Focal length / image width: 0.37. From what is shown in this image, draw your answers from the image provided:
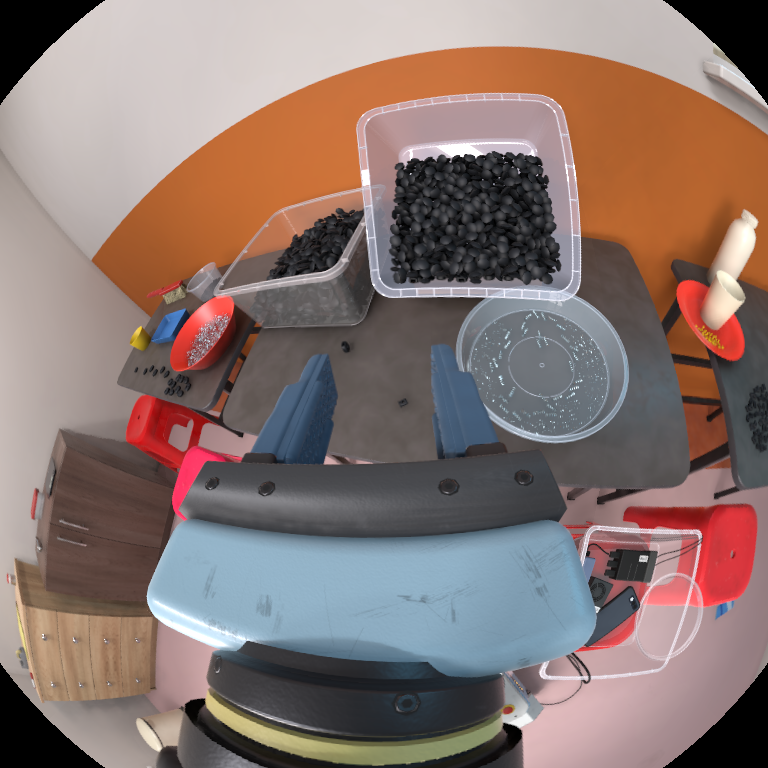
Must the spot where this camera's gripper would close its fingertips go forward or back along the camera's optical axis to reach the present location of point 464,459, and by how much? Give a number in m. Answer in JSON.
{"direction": "back", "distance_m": 0.088}

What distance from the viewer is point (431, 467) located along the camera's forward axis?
0.065m

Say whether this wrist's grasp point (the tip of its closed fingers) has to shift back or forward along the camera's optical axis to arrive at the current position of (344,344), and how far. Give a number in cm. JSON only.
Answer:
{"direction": "forward", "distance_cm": 31.6}

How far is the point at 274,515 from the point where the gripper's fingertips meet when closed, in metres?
0.106

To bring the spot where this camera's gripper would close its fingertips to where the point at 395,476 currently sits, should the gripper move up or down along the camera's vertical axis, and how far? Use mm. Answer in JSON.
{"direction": "down", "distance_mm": 28}

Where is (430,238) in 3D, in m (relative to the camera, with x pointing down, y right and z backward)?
(-0.216, 0.069, -0.383)

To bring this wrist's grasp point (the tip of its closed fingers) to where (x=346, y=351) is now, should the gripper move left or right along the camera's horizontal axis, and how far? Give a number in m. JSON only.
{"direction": "left", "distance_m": 0.060}

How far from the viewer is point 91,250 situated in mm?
838

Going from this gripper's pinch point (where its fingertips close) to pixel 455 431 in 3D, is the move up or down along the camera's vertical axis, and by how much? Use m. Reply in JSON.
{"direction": "down", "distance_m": 0.022}

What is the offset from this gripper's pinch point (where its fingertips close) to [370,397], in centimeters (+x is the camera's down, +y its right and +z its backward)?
(2.6, -1.9, -26.8)

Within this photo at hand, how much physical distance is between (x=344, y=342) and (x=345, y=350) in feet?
0.046

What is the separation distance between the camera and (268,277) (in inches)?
22.16

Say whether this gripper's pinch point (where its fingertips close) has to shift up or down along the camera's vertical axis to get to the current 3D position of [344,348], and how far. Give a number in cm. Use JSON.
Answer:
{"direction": "up", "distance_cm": 5.1}

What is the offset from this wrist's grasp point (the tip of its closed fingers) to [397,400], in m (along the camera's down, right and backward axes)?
(0.030, 0.020, -0.253)

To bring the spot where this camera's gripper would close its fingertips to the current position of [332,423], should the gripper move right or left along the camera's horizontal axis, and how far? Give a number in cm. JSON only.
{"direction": "left", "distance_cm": 2.4}

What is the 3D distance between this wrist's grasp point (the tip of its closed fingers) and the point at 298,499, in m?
0.101

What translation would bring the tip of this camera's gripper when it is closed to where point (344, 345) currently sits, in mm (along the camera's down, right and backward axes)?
(-58, -65, -318)

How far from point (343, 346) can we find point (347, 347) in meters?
0.019

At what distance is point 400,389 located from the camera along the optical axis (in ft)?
1.357
